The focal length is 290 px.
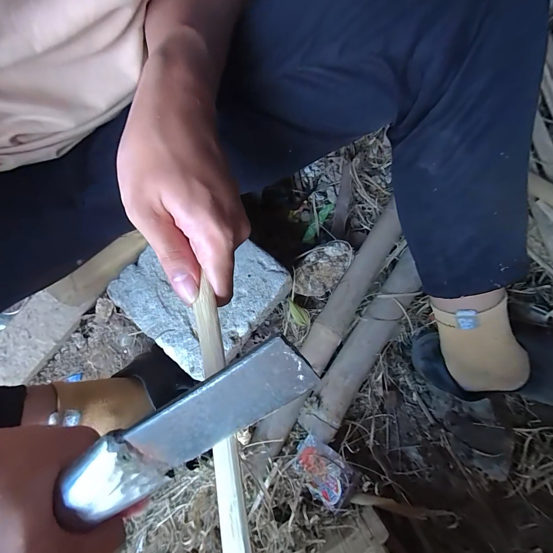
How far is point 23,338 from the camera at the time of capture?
470 millimetres

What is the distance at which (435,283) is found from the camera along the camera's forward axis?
0.37m

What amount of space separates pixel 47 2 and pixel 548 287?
0.69 m

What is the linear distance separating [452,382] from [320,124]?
0.38 metres

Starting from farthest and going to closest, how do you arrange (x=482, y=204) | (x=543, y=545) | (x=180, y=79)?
(x=543, y=545), (x=482, y=204), (x=180, y=79)

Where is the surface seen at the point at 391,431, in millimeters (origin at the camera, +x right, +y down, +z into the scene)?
(184, 250, 473)

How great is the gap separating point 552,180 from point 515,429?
397 mm

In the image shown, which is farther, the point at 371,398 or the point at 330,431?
the point at 371,398

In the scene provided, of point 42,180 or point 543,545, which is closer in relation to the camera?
point 42,180

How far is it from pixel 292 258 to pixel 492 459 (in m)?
0.42

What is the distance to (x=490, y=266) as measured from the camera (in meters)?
0.33

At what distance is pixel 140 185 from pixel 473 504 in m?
0.57

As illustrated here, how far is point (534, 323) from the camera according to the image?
471mm

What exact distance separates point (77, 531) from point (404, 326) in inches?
18.57

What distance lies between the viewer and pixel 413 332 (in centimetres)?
49.7

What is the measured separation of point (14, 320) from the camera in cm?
47.6

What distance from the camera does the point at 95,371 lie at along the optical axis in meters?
0.48

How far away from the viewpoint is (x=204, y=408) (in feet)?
0.43

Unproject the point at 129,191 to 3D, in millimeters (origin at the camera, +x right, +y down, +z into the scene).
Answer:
(-83, -48, 166)

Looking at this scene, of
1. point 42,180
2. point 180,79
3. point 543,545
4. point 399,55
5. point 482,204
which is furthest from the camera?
point 543,545

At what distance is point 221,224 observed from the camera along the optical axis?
6.62 inches

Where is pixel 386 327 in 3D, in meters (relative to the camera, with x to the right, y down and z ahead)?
(0.172, 0.080, 0.461)

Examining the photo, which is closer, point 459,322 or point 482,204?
point 482,204
